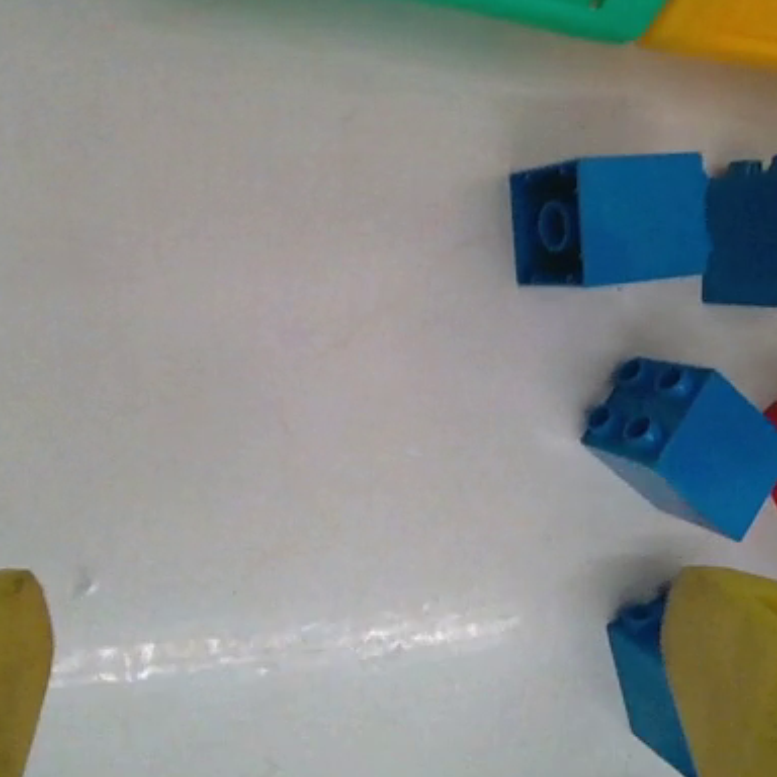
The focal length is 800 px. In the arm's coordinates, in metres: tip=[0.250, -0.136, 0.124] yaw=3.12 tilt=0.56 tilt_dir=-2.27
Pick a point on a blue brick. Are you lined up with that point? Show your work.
Blue brick: at (595, 219)
Spot straight below the gripper: (195, 449)
Error right in the picture ≈ 0.092 m
Error up in the picture ≈ 0.054 m
Picture right, in the arm's axes = (cos(yaw), sin(yaw)) = (cos(3.12), sin(3.12)) = (-1.000, 0.022)
Picture up, in the arm's axes = (-sin(yaw), cos(yaw)) = (-0.022, -1.000)
Move = error right × picture right + error up × picture up = 0.092 × (-1.000, 0.022) + 0.054 × (-0.022, -1.000) = (-0.093, -0.052) m
New position = tip + move = (0.250, -0.136) + (-0.093, -0.052) = (0.157, -0.188) m
Length of the move = √((-0.093)² + (-0.052)²) = 0.107 m
Lined up (within 0.02 m)? 0.107 ≥ 0.02, so no
